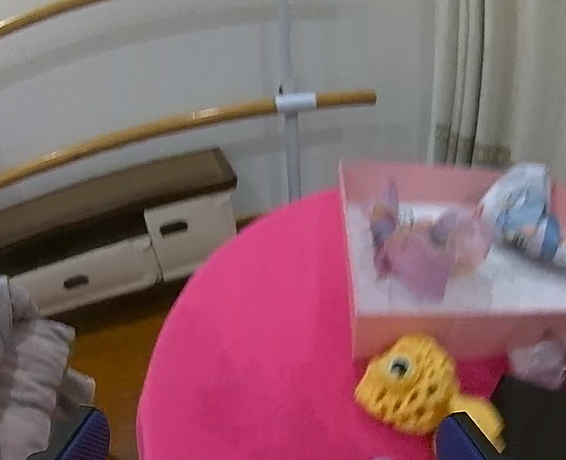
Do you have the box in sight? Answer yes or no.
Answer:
Yes.
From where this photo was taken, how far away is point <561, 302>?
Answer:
Approx. 12.7 in.
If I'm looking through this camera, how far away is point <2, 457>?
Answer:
Approx. 13.9 in.
